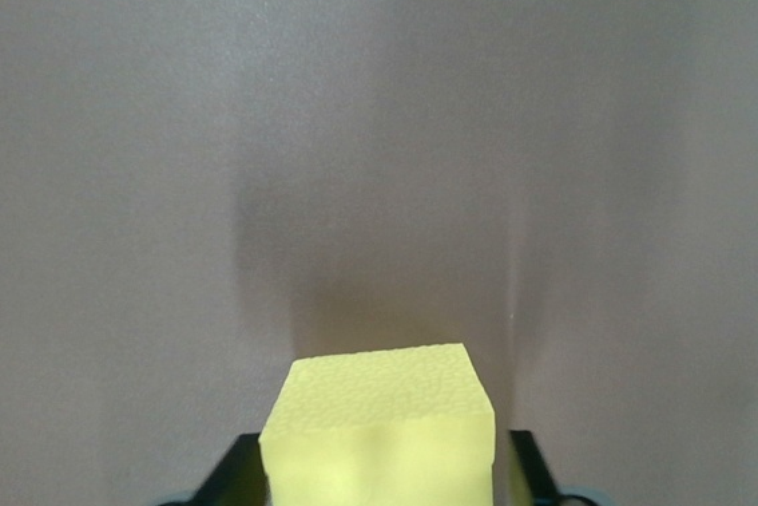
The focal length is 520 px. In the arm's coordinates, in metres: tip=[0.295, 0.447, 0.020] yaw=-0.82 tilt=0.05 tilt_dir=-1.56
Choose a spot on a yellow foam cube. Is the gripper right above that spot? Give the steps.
Yellow foam cube: pixel (377, 439)
Spot straight below the gripper: (385, 449)
Error right in the image ≈ -0.001 m
Error up in the image ≈ 0.023 m
Image right, in the arm's axes = (cos(yaw), sin(yaw)) = (cos(-0.82), sin(-0.82)) = (0.682, -0.731)
Image up, in the arm's axes = (-sin(yaw), cos(yaw)) = (0.731, 0.682)
Move = error right × image right + error up × image up = -0.001 × (0.682, -0.731) + 0.023 × (0.731, 0.682) = (0.016, 0.016) m
Goal = tip + move = (0.295, 0.447) + (0.016, 0.016) = (0.311, 0.463) m
Length of the move = √(0.016² + 0.016²) = 0.023 m
Lined up (within 0.02 m)? 0.023 ≥ 0.02, so no
